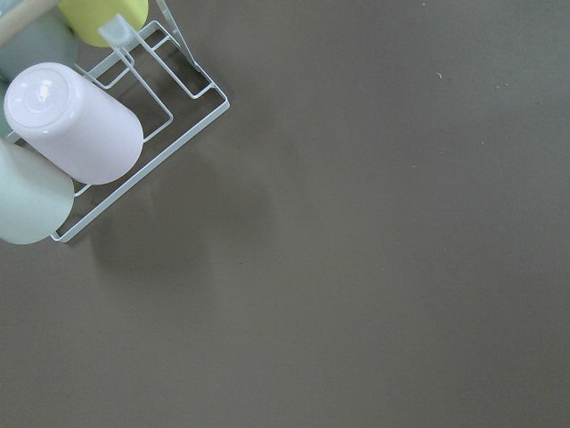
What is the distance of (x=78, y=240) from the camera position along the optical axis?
428 millimetres

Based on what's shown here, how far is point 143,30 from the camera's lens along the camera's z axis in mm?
464

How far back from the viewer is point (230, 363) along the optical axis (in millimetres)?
394

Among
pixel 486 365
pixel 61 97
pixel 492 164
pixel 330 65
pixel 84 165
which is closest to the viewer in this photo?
pixel 61 97

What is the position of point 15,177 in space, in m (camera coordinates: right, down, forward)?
(-0.194, -0.028, 0.296)

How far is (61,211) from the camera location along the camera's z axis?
34.0cm

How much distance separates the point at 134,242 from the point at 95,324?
0.287 ft

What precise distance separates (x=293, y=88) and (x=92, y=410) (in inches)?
14.95

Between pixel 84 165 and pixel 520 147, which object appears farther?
pixel 520 147

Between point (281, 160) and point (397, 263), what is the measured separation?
6.16 inches

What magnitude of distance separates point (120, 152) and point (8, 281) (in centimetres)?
21.5

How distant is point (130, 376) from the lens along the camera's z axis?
398 mm

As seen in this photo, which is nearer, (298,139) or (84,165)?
(84,165)

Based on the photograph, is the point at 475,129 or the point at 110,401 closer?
the point at 110,401

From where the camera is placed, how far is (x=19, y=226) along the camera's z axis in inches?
12.40

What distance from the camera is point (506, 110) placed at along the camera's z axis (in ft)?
1.403

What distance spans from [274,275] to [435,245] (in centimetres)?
16.0

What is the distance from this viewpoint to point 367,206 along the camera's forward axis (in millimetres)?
416

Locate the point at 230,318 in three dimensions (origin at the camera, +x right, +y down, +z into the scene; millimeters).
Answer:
(-54, 99, 403)

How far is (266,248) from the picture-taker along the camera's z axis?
414 mm

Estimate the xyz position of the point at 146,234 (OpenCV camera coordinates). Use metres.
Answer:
(-0.142, 0.019, 0.425)

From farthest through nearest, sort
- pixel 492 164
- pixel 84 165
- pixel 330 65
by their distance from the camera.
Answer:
pixel 330 65 > pixel 492 164 > pixel 84 165

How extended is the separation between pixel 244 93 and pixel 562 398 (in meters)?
0.426
